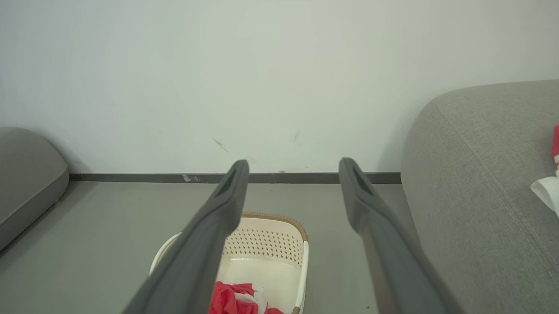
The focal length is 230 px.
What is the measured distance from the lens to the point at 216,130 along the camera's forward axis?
0.723 metres

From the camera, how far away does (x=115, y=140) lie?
2.811ft

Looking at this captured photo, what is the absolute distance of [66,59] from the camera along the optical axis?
0.677 metres

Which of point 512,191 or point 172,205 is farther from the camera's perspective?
point 172,205

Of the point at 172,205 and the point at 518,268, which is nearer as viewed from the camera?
the point at 518,268

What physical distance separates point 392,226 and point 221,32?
0.583 metres

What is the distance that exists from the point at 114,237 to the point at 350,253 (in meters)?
0.748

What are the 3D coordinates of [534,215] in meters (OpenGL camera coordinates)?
(0.252, -0.058, -0.211)

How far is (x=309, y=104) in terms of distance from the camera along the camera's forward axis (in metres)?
0.598

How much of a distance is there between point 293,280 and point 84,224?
2.647 ft

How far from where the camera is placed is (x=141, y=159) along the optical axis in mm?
894

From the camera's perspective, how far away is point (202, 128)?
0.730m

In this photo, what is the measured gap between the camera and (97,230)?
789mm

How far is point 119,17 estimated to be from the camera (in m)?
0.560

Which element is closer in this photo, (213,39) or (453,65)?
(453,65)

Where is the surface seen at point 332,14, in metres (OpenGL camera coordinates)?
(0.108, 0.289, -0.459)

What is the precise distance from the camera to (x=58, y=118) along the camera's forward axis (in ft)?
2.798

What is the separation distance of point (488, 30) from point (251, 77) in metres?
0.498

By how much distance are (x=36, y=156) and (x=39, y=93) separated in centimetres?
22.9

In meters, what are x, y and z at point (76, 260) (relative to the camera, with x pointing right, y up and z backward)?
(-0.638, -0.325, -0.698)

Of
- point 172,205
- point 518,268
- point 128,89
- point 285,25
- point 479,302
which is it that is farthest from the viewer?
point 172,205

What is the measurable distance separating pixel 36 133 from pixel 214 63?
0.865 meters

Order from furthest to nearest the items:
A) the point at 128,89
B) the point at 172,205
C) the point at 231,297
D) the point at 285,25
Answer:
1. the point at 172,205
2. the point at 128,89
3. the point at 285,25
4. the point at 231,297
